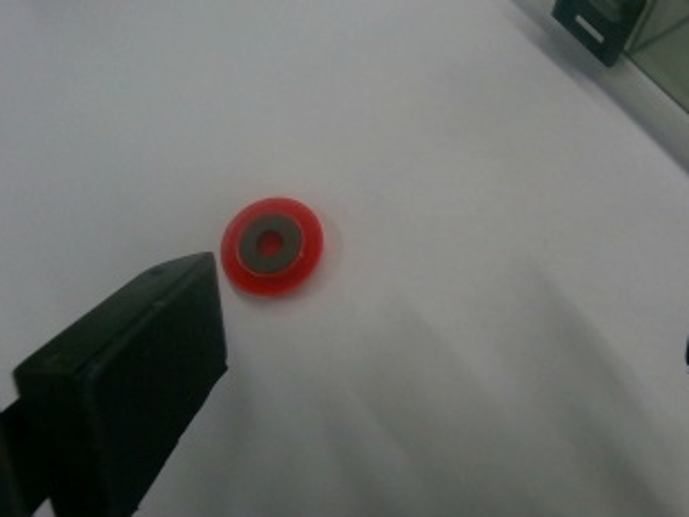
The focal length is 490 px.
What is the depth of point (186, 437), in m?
0.125
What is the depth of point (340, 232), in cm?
14.1
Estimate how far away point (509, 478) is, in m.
0.116
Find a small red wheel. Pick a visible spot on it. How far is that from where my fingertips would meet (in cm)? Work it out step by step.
Where the fingertips would meet: at (445, 277), depth ≈ 11.2 cm
Small red wheel: at (270, 244), depth ≈ 13.3 cm
Ahead = object depth - fingertip depth = 13.3 - 11.2 = 2.1 cm
Right of the fingertips ≈ -4.6 cm
Down from the fingertips ≈ -0.8 cm
Straight-line distance = √(ahead² + right² + down²) = √(2.1² + (-4.6)² + (-0.8)²) = 5.1 cm
